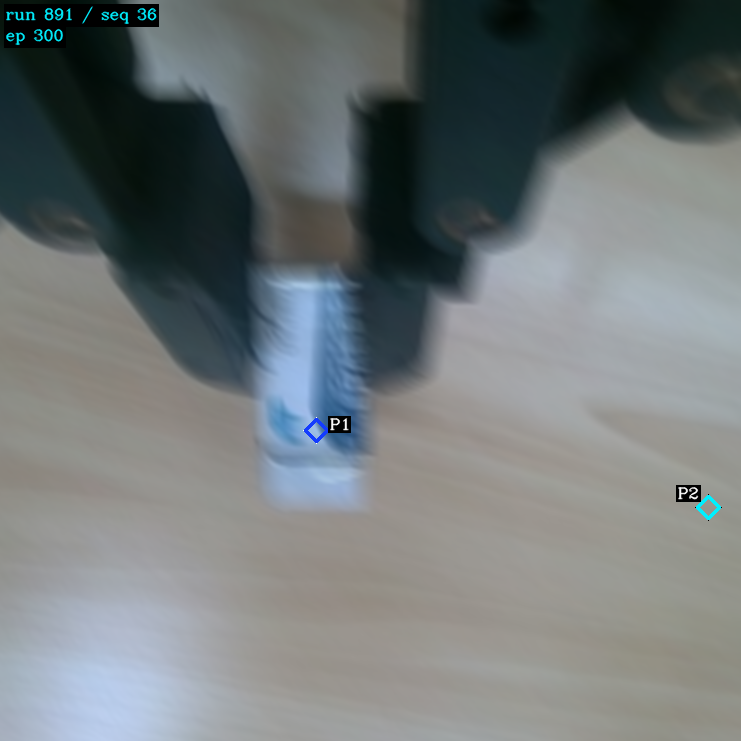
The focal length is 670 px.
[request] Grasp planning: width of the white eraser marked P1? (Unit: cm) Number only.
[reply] 1.5
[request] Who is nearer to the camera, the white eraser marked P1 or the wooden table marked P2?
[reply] white eraser
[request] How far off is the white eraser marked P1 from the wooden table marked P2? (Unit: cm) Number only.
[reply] 10.5
